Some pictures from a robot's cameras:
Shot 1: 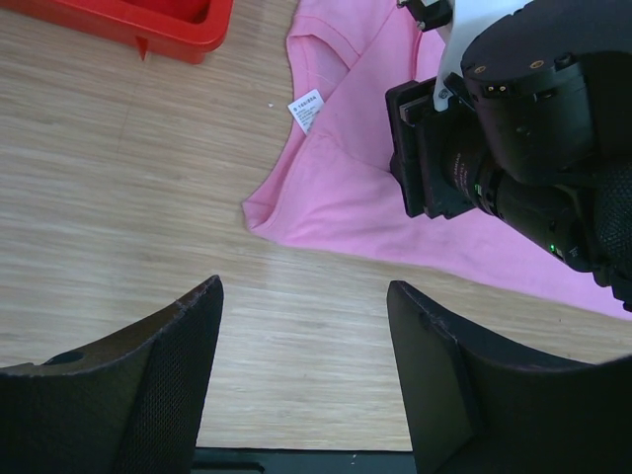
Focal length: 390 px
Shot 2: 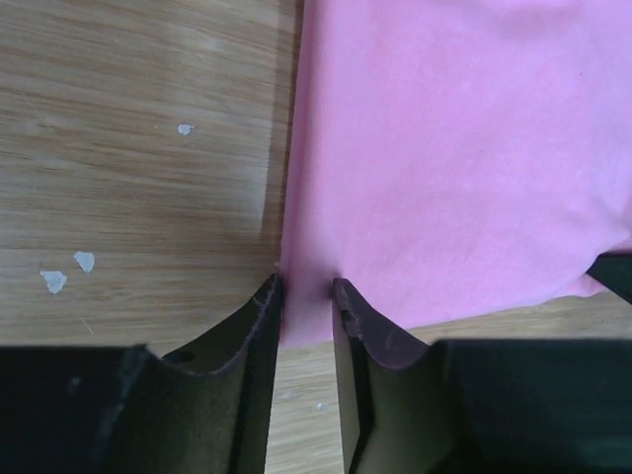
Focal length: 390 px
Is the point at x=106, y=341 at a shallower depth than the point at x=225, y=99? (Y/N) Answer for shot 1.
Y
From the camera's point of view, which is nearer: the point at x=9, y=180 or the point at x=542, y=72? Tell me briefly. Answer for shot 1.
Going with the point at x=542, y=72.
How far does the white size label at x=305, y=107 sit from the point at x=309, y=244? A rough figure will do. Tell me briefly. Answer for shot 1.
The distance is about 12 cm.
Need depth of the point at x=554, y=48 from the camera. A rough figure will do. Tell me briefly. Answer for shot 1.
13 cm.
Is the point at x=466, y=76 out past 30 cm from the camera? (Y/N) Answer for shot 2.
N
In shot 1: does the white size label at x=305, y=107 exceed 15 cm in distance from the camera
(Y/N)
Y
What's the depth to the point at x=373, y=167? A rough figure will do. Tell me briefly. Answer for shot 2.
15 cm or so.
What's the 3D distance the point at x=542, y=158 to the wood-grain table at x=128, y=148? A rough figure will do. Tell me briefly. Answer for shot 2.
~17 cm
